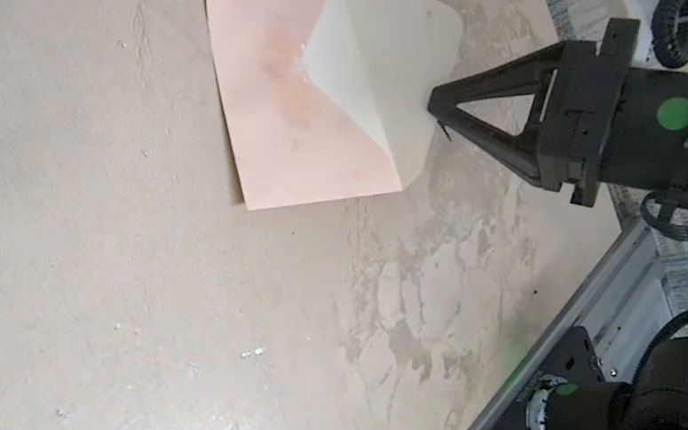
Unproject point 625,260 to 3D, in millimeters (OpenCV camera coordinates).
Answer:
(285, 49, 675)

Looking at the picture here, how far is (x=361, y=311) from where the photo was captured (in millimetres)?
389

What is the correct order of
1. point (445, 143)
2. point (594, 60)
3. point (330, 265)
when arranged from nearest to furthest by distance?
point (594, 60) < point (330, 265) < point (445, 143)

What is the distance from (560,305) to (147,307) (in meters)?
0.405

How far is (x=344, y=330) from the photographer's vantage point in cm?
37.7

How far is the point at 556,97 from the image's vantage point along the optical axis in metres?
0.339

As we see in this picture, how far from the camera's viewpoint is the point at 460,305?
1.521ft

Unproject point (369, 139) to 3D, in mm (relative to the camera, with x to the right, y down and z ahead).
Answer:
(13, -47, 426)

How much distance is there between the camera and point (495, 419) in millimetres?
471

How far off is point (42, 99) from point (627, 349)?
59.1cm

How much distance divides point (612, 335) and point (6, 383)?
0.565 metres

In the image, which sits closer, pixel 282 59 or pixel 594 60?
pixel 594 60

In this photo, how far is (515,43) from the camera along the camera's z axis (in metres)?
0.592

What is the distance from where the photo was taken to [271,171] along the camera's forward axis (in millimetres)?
359

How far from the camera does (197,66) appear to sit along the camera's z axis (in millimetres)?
336

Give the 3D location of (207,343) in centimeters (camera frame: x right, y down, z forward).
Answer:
(-7.4, 6.4, 30.5)

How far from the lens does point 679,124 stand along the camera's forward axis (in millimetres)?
324

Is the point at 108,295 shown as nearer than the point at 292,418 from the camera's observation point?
Yes

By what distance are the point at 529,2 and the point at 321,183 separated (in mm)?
344

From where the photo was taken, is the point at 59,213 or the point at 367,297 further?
the point at 367,297

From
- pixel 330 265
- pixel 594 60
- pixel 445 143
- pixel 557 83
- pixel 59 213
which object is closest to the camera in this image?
pixel 59 213

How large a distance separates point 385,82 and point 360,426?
0.226 meters

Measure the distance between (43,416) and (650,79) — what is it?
33.0cm
